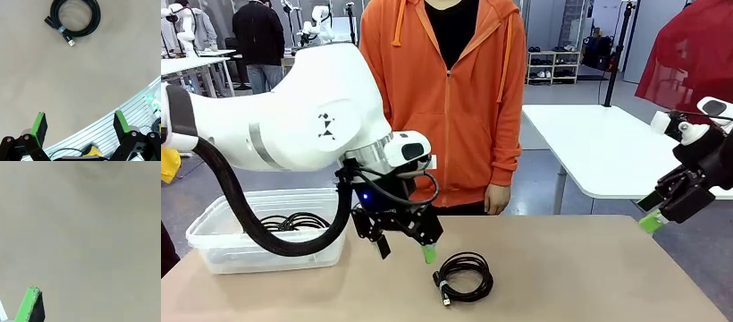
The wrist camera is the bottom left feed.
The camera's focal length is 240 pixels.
<question>Which has the lower depth value, the surface at (x=63, y=166) or the surface at (x=109, y=317)?</question>
<answer>The surface at (x=109, y=317)</answer>
<question>what depth is the surface at (x=7, y=264) at
Roughly is fine.</question>
<answer>About 424 millimetres</answer>
<question>Camera-to-surface at (x=124, y=297) range? Roughly is fine.</question>
<answer>About 373 millimetres</answer>
<question>Between the surface at (x=109, y=317) and the surface at (x=112, y=197), what's the distance? Roughly is fine.</question>
<answer>About 198 millimetres</answer>
